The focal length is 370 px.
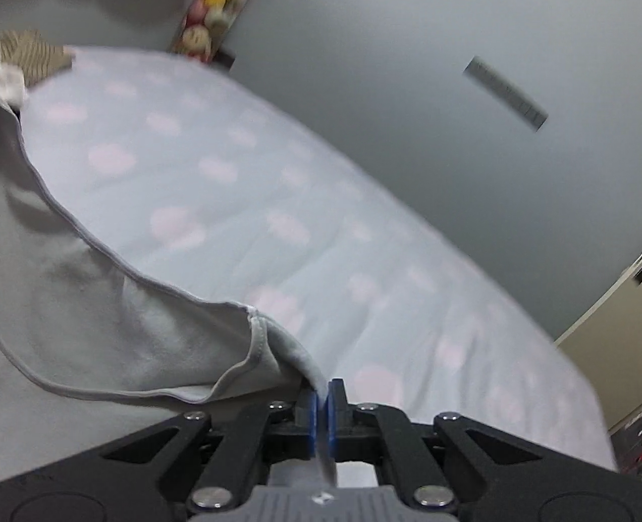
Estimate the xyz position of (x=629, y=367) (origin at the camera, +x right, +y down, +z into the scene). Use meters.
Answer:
(1.480, 0.463, 1.304)

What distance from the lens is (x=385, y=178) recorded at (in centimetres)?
168.1

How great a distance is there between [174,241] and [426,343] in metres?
0.385

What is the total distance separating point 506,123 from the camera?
4.700 ft

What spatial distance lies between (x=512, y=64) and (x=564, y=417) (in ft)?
4.683

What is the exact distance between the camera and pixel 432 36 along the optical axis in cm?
144.5

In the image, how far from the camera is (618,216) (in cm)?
129.1

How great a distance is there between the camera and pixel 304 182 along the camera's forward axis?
74.8cm

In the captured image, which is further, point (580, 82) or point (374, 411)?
point (580, 82)

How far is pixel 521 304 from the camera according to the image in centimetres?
156.3

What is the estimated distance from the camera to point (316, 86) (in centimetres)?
170.4

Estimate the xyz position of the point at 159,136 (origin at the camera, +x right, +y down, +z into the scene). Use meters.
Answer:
(-0.272, -0.217, 0.579)

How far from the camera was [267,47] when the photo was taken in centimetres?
174.2

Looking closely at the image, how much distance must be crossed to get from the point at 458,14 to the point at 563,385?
154.7 cm

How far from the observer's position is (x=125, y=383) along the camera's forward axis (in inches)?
8.80

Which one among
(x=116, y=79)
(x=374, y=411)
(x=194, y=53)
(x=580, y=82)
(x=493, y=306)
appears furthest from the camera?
(x=194, y=53)

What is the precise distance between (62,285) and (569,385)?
1.077 metres

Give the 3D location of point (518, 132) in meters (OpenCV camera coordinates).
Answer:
(0.851, -0.578, 1.422)

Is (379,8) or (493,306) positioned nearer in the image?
(493,306)

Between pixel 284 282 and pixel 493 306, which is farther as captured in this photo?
pixel 493 306

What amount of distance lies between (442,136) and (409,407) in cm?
141.2

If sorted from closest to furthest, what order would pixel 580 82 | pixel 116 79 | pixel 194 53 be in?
pixel 116 79 → pixel 580 82 → pixel 194 53

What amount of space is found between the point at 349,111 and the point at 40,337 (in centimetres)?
167.6
